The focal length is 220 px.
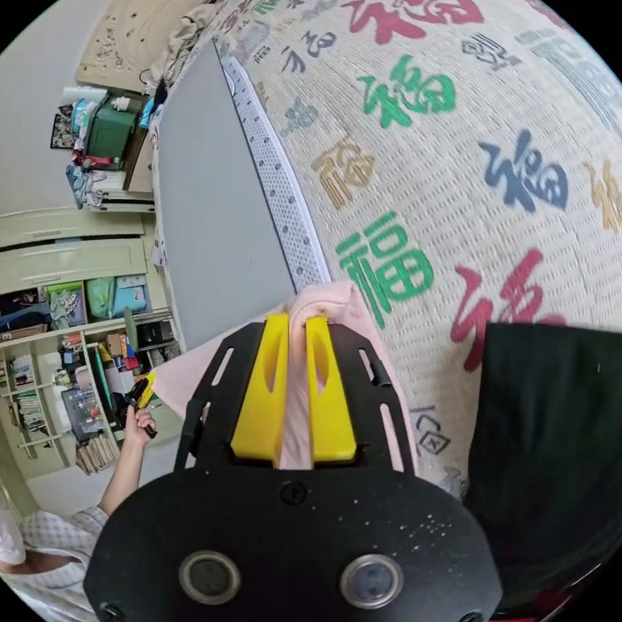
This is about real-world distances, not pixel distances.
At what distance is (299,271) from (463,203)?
8.02 inches

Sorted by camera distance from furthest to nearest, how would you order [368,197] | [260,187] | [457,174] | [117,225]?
[117,225] → [260,187] → [368,197] → [457,174]

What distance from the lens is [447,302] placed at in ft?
0.617

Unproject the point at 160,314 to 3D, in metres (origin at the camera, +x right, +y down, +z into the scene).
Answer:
(-1.424, 0.025, 1.833)

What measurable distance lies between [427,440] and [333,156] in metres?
0.348

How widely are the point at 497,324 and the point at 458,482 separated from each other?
198 millimetres

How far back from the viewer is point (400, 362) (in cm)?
22.5

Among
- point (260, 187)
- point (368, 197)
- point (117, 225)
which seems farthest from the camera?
point (117, 225)

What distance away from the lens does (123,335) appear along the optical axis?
63.69 inches

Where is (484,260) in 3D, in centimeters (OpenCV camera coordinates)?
(15.3, -4.6, 16.1)

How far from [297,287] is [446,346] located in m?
0.187

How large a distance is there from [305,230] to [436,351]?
20.5 centimetres

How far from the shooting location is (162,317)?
1.844m

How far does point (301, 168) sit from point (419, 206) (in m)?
0.165

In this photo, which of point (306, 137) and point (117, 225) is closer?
point (306, 137)

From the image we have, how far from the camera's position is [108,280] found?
1601mm

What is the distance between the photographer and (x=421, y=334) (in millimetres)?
208

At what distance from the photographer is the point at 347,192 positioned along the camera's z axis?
0.766ft

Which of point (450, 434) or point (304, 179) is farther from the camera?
point (304, 179)

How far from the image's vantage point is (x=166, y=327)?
73.18 inches

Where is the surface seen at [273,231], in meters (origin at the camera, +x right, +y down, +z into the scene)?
(-0.052, -0.112, 0.302)

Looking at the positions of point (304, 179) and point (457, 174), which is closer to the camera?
point (457, 174)

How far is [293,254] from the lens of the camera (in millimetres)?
289
